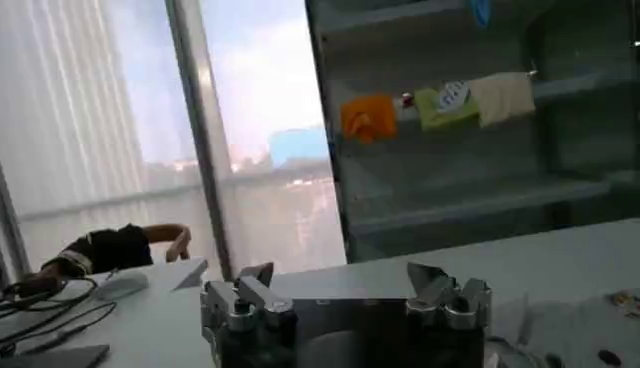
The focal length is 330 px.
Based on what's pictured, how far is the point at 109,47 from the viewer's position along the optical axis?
5.791 feet

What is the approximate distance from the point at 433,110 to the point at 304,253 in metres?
1.04

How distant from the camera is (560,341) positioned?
30.6cm

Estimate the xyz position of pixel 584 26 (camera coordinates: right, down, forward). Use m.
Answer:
(0.912, -0.560, 1.134)

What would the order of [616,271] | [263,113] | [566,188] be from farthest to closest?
[263,113] → [566,188] → [616,271]

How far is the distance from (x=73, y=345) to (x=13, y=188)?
78.99 inches

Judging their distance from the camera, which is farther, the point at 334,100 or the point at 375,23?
the point at 334,100

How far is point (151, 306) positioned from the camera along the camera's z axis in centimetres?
58.6

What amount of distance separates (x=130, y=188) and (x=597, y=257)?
2.04 meters

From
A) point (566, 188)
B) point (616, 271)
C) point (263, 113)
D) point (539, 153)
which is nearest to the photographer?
point (616, 271)

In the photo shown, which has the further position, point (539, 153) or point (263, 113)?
point (263, 113)

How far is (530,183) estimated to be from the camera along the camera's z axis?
1283 millimetres

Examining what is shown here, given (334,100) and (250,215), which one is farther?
(250,215)

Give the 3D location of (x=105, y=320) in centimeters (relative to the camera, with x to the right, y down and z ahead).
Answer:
(-36.8, 22.6, 55.8)

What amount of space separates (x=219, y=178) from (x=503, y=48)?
1516 millimetres

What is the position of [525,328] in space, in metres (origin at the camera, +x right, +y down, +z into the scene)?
(0.210, 0.144, 0.336)

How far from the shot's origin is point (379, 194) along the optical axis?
1525 mm

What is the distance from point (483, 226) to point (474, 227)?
4.0cm

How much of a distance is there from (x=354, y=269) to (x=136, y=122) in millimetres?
1705

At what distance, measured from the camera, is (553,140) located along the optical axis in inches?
54.88

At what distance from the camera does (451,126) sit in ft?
3.65

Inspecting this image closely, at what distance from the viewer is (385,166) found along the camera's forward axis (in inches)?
59.41

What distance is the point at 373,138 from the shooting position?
1.12 meters
